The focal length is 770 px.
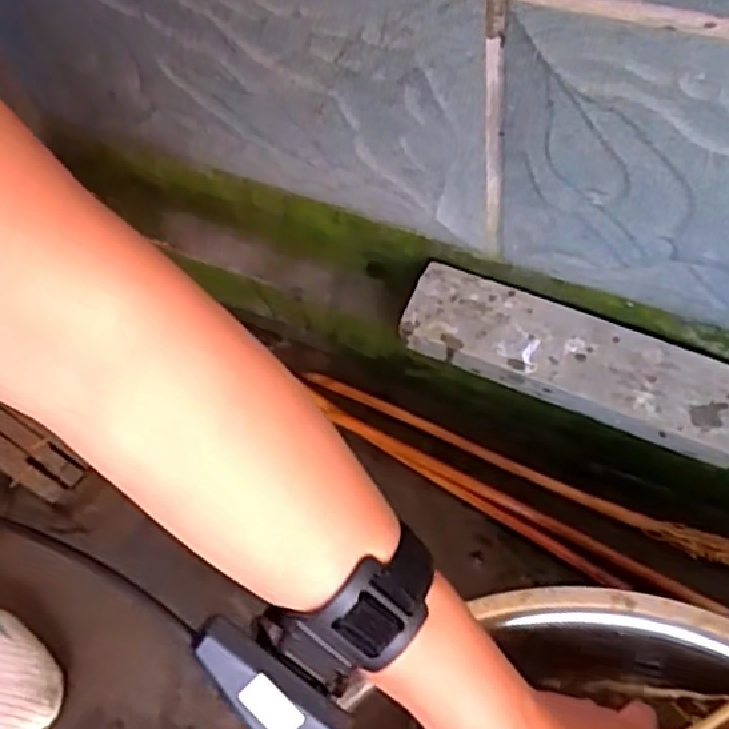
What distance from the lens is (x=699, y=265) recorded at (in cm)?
45.1

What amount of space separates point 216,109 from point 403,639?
0.425 meters

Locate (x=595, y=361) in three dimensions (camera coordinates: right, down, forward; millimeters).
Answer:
(157, -2, 516)

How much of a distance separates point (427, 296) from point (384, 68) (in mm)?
174

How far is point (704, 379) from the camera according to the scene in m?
0.489

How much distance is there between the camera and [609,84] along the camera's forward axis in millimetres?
388

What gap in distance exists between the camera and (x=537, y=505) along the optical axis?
0.579 metres

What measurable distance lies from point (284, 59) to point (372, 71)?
0.069 metres

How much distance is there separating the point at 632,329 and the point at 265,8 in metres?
0.321

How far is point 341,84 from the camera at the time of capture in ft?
1.605

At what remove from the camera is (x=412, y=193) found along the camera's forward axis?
0.536 meters

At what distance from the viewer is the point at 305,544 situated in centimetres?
29.5

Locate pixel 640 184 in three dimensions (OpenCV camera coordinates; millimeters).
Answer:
(159, -104, 428)

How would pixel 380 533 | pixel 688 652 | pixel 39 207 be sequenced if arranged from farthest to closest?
1. pixel 688 652
2. pixel 380 533
3. pixel 39 207

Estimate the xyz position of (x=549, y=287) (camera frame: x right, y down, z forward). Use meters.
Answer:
(0.133, -0.056, 0.542)

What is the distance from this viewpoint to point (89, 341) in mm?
261

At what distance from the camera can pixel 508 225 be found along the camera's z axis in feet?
1.692

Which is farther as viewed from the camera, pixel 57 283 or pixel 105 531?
pixel 105 531

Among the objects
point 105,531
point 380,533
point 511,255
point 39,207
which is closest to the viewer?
point 39,207

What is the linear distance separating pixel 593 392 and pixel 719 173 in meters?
0.169

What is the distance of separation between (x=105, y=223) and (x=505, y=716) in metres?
0.248

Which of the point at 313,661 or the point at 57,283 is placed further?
the point at 313,661

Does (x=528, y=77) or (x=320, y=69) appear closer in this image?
(x=528, y=77)
